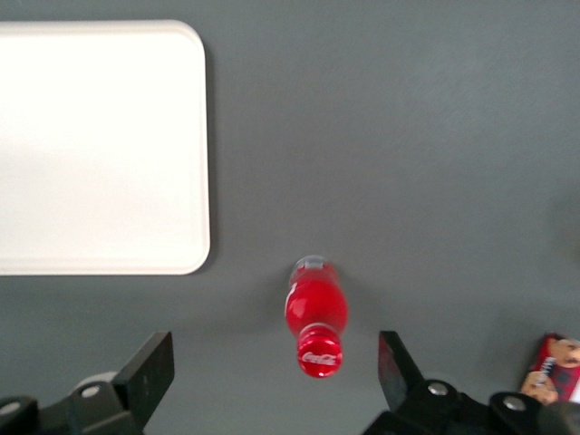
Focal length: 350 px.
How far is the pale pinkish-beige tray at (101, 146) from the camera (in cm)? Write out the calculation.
Actual size ≈ 27.4 cm
Opposite edges: (105, 22), (105, 275)
Size in pixels = 275 - 22 = 253 px
Distance from the camera = focal length · actual size / size in pixels = 350 · 27.4 / 253 = 37.9 cm
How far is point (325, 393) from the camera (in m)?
0.407
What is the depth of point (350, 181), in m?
0.384
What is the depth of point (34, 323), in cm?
39.8
